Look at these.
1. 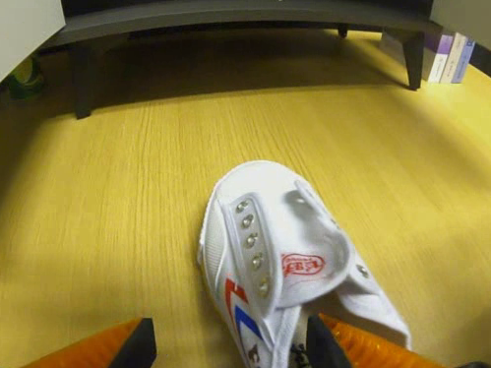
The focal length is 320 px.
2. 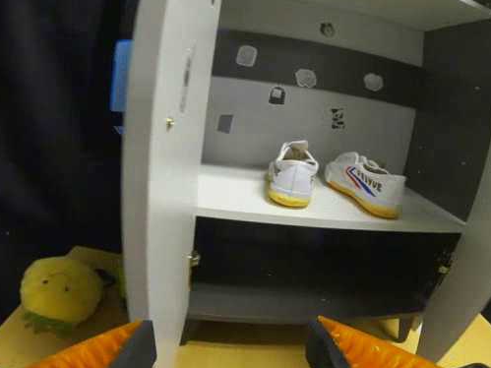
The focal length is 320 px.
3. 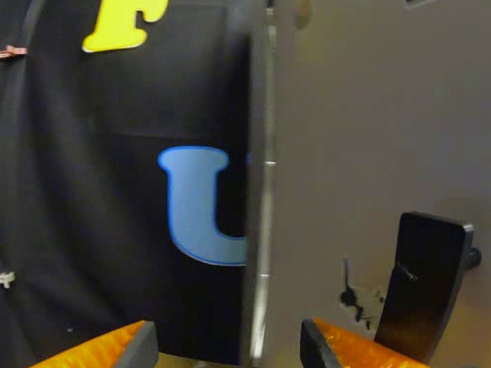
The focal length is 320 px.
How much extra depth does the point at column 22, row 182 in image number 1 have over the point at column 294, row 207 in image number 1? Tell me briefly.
Something like 6.8 centimeters.
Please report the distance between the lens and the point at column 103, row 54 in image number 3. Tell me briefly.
71.0 centimeters.
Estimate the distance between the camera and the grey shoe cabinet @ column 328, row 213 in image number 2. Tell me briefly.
Estimated at 45.2 centimeters.
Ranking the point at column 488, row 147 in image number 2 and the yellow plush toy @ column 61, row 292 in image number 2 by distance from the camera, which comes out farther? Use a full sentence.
It would be the yellow plush toy @ column 61, row 292 in image number 2.
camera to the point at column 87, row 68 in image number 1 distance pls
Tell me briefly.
It's roughly 29.5 centimeters from the lens.
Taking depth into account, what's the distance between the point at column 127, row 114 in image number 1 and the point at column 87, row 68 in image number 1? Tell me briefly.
Just about 7.9 centimeters.
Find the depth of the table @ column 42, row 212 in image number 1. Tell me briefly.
Roughly 23.0 centimeters from the viewpoint.
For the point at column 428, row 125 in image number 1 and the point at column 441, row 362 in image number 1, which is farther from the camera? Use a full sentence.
The point at column 428, row 125 in image number 1, it's more distant.
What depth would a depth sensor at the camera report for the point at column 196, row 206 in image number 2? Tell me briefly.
Somewhere near 41.4 centimeters.
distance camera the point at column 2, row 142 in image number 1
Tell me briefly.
It's about 29.5 centimeters away.
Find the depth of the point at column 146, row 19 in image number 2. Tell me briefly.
It's about 12.3 centimeters away.
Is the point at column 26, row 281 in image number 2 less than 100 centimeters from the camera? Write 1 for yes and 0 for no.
1
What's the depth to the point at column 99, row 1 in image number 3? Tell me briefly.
I'd say 70.1 centimeters.
